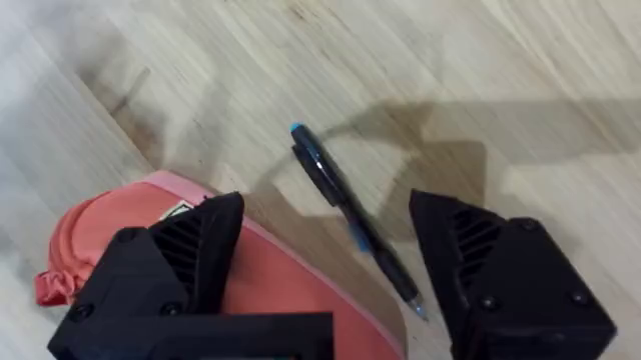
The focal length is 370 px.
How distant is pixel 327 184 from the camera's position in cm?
22.9

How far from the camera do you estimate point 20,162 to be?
28.3 centimetres

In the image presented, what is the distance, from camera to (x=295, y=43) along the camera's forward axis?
0.23 m

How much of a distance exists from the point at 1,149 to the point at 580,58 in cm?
40.4

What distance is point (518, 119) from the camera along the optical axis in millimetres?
210

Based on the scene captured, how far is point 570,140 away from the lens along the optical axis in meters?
0.21

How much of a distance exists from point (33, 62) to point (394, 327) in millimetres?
320

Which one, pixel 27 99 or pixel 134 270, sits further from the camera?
pixel 27 99

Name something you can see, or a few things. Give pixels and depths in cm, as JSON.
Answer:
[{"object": "black pen", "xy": [351, 215], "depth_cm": 22.9}, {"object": "bag", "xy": [100, 230], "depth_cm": 20.1}]

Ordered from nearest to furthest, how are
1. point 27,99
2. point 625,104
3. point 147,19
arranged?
point 625,104 < point 147,19 < point 27,99

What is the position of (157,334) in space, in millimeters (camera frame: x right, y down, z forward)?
(-52, 50, 115)

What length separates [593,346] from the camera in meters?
0.11

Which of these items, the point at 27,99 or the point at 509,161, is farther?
the point at 27,99

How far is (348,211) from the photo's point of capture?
22.9 cm

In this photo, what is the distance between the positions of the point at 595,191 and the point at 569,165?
0.02 meters

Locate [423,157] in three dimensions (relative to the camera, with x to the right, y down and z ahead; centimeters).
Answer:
(6.0, -1.1, 22.3)

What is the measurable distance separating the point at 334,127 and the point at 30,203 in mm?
246

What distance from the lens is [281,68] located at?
23.5 centimetres
